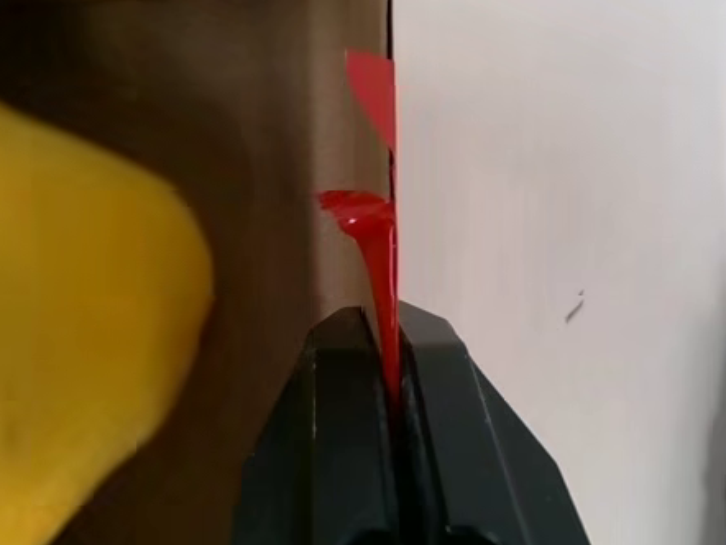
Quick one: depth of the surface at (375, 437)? 63 mm
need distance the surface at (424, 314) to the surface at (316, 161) 71 mm
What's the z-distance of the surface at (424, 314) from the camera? 84 mm
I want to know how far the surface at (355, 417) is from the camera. 65 mm
